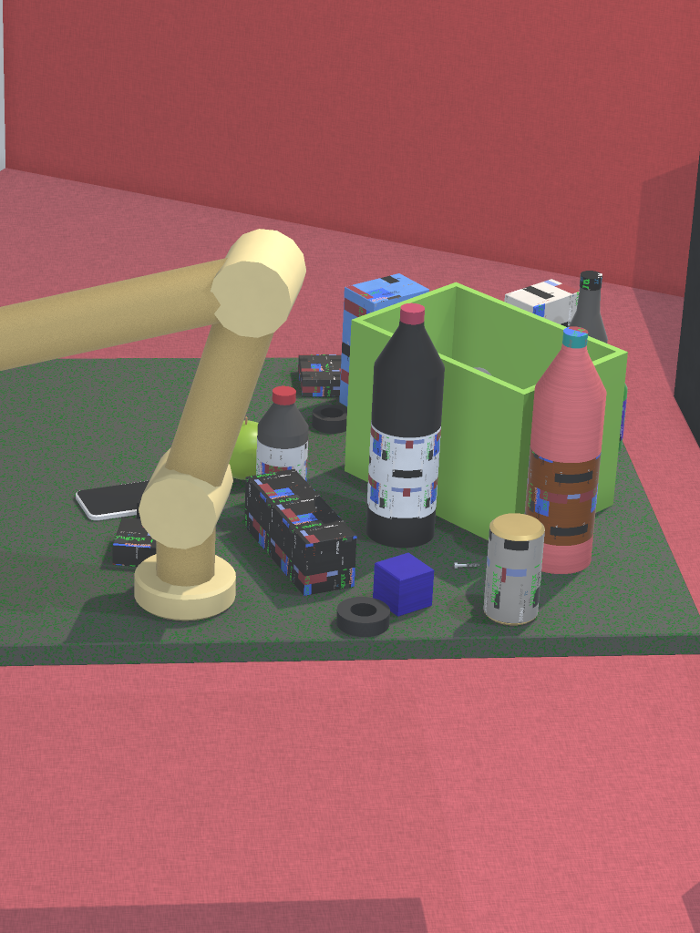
Input: Range to the can at <513, 569> (meters)? Just the number.
Output: 3.12
Input: Range to the cube at <403, 584> (meters)? Just the number.
Output: 3.15
Input: Range to the point at <515, 118> (meters)? Just the number.
Output: 6.46
Input: Range to the point at <126, 47> (meters)? Just the number.
Output: 6.80
Input: Range to the point at <278, 560> (meters)? Just the number.
Output: 3.26
